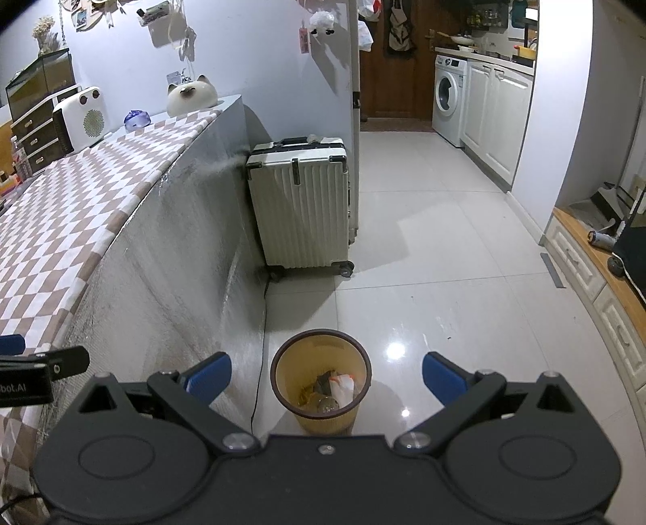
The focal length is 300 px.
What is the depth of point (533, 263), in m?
1.284
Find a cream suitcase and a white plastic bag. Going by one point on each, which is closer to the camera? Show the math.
Cream suitcase: at (299, 188), depth ~ 98.8 cm
White plastic bag: at (366, 40), depth ~ 189.2 cm
Compare the depths: 98.8 < 189.2
Answer: cream suitcase
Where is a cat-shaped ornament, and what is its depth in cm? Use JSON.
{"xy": [194, 95], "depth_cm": 73.9}
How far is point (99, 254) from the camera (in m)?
0.264
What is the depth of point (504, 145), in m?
1.607
